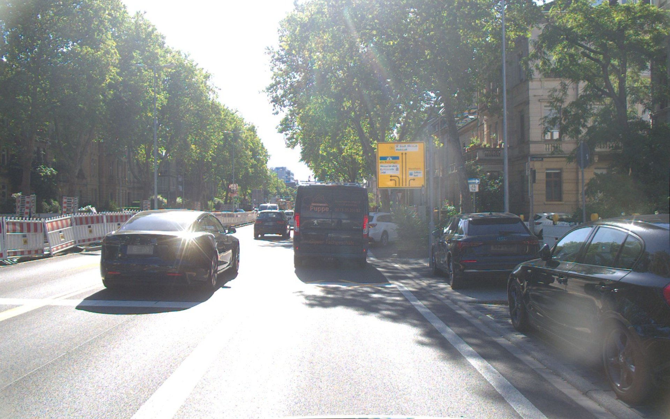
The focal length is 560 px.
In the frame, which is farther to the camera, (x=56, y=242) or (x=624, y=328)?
(x=56, y=242)

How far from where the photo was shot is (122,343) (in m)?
6.35

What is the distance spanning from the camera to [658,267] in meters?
4.29

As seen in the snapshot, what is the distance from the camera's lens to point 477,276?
35.1ft

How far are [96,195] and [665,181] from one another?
242 ft

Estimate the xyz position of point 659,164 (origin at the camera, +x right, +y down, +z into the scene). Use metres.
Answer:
(11.42, -1.41, 20.18)

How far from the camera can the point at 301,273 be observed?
1389cm

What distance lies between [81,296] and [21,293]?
126 cm

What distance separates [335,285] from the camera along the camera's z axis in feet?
37.6

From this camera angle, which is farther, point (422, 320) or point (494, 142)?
point (494, 142)

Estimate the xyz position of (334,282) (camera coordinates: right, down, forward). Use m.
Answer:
(-0.14, 1.56, 12.06)

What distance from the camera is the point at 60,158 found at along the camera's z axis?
185 feet

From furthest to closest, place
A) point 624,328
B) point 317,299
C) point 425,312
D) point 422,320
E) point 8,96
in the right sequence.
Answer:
point 8,96 > point 317,299 > point 425,312 > point 422,320 > point 624,328

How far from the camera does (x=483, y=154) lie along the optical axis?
4025 cm

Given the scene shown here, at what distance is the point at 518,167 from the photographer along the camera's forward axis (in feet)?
127

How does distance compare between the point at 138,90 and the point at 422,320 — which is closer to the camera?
the point at 422,320

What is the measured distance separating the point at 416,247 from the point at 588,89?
10257mm

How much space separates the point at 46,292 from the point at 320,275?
226 inches

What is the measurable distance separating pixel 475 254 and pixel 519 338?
4.04 meters

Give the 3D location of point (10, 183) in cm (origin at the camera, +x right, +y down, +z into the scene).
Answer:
(-3272, -212, 5583)

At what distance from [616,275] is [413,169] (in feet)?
113

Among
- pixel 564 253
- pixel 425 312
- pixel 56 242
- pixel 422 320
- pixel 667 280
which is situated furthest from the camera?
pixel 56 242

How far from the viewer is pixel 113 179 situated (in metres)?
79.7
